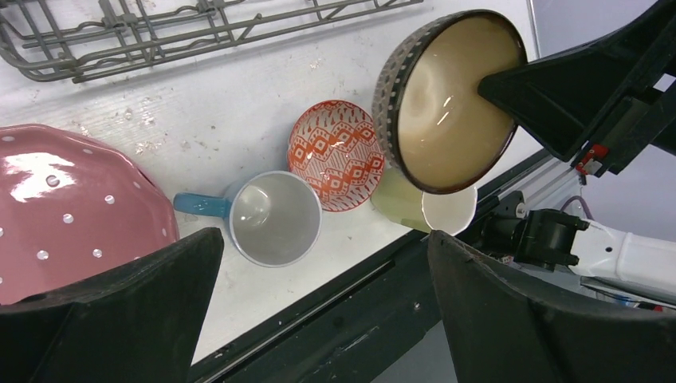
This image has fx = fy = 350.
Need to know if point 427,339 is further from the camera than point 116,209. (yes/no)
yes
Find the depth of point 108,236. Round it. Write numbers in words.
eleven inches
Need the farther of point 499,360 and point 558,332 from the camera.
point 499,360
